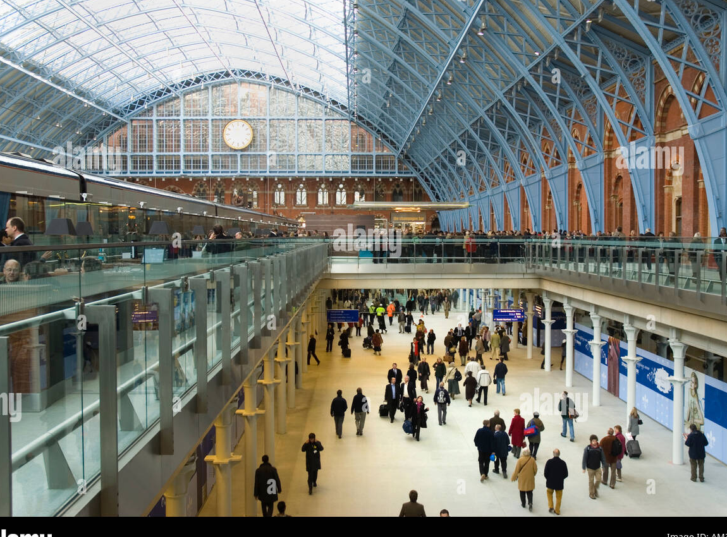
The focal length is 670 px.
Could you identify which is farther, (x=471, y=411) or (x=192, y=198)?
(x=192, y=198)

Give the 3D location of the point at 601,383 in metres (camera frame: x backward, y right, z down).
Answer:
(-24.44, 8.71, 4.22)

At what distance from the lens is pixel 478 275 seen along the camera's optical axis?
3019 cm

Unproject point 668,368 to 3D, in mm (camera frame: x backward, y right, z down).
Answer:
(-18024, 8234, 2705)

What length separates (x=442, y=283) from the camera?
30.8 m

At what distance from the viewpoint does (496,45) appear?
28683 millimetres

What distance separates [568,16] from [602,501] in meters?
17.8

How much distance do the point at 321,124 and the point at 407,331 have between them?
38.5 meters

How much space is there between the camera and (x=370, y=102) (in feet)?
183

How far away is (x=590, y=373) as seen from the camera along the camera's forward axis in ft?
82.5

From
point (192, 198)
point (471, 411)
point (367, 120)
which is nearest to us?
point (471, 411)

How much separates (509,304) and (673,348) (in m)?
21.0

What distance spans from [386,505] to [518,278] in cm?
1820

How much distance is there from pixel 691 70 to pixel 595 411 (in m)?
11.2

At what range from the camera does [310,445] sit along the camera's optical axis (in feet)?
44.0

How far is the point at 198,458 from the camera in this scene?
13024 mm

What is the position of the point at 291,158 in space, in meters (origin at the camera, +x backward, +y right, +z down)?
(-70.58, -7.61, -11.54)

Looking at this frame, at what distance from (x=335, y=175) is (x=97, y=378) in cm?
6751

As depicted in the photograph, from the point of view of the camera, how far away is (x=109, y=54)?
187ft

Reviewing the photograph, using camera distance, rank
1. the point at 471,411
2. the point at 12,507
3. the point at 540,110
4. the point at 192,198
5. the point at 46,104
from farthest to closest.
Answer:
1. the point at 46,104
2. the point at 540,110
3. the point at 192,198
4. the point at 471,411
5. the point at 12,507

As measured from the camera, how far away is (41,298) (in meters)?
3.01

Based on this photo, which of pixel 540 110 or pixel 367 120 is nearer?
pixel 540 110

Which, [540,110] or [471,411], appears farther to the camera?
[540,110]
